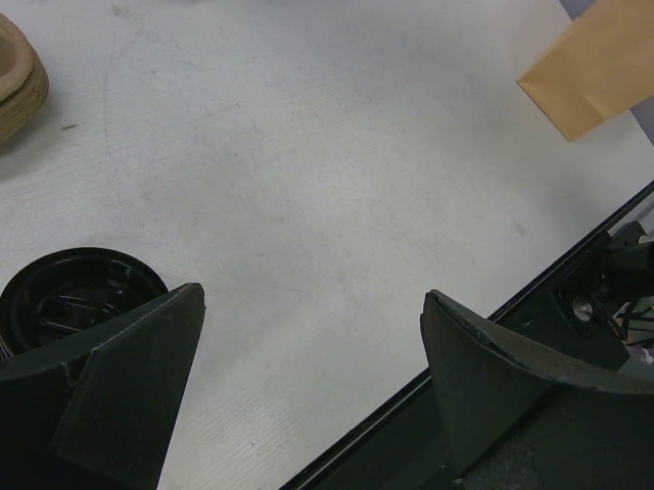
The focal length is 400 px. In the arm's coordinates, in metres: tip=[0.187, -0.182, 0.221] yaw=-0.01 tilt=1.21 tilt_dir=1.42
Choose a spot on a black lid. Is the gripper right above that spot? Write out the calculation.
Black lid: at (74, 290)
Going straight down, the gripper lands at: (234, 336)
Error right in the picture ≈ -0.111 m
Error up in the picture ≈ 0.019 m
Picture right, in the arm's axes = (cos(yaw), sin(yaw)) = (cos(-0.01), sin(-0.01)) = (1.000, -0.010)
Picture up, in the arm's axes = (-sin(yaw), cos(yaw)) = (0.010, 1.000)
Move = error right × picture right + error up × picture up = -0.111 × (1.000, -0.010) + 0.019 × (0.010, 1.000) = (-0.111, 0.020) m
Target = tip + move = (0.187, -0.182) + (-0.111, 0.020) = (0.076, -0.162) m
Distance to move = √((-0.111)² + 0.020²) = 0.113 m
Lined up (within 0.02 m)? 0.113 ≥ 0.02, so no
